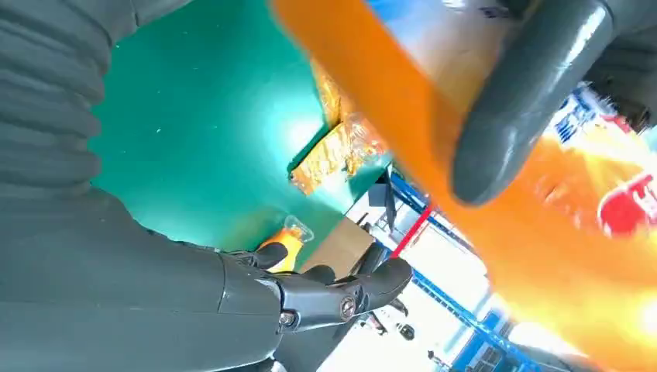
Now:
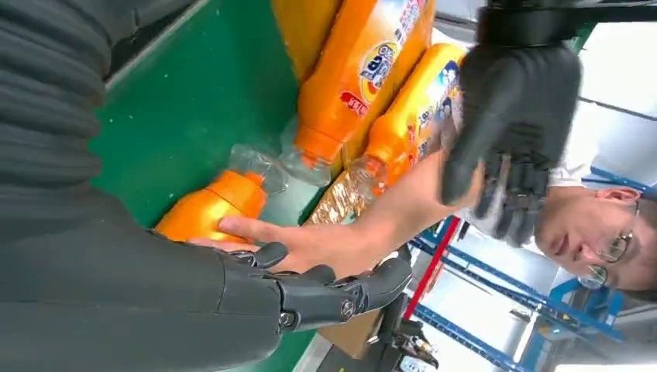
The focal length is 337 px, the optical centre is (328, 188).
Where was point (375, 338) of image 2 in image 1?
hidden
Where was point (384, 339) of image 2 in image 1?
hidden
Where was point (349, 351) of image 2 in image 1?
hidden
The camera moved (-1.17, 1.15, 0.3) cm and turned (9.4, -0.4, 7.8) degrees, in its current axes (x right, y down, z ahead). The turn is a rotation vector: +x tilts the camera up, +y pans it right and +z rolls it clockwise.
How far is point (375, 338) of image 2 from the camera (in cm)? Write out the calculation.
In image 1: hidden, so can't triangulate
Depth ≈ 89.7 cm
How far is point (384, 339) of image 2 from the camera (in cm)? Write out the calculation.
In image 1: hidden, so can't triangulate
Depth ≈ 87.5 cm
